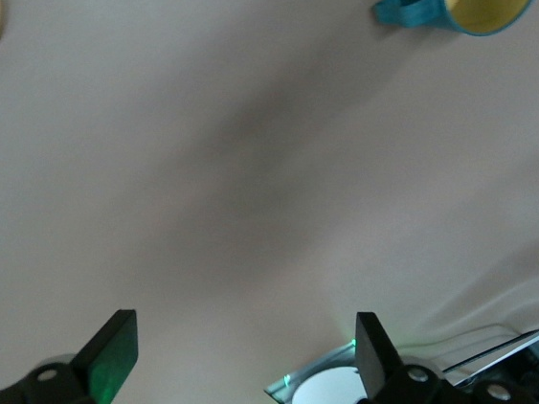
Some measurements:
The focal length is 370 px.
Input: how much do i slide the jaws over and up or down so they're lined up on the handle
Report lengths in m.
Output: Go 0.119 m right and 0.199 m up.
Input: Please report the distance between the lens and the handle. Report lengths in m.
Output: The camera is 0.337 m from the handle.
